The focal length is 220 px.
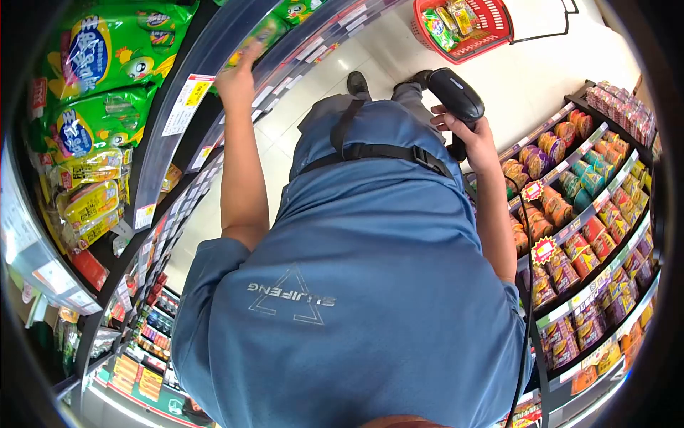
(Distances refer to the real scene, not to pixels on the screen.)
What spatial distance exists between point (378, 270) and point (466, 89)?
0.286 m

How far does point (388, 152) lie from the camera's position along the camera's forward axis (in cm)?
26.9

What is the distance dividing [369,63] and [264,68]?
2.403 ft

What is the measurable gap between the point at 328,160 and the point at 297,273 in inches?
7.10

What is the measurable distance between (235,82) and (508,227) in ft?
1.690

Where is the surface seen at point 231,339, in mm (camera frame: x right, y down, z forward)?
(-82, 105, 138)

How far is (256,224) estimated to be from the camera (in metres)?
0.326

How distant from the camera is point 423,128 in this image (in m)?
0.315

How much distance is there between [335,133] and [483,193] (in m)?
0.265

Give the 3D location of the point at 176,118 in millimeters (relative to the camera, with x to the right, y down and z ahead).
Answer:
(-196, -111, 203)

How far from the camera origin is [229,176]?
0.333 m

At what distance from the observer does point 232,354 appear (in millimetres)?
130

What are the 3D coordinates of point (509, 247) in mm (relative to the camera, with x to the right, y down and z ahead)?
(314, 72, 293)

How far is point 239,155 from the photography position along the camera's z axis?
0.325 meters

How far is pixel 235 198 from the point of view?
0.333 metres

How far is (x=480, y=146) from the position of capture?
0.267 m

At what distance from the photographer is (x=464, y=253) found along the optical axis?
210 millimetres

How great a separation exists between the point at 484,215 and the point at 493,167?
0.294 feet
